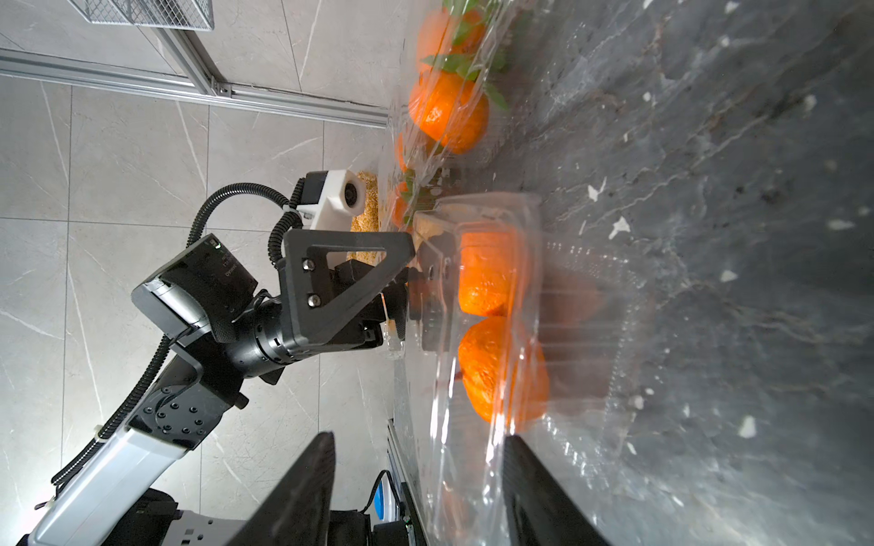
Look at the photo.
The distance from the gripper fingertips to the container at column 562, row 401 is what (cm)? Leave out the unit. 12
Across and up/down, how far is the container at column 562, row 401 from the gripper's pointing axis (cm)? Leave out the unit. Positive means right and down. (8, 5)
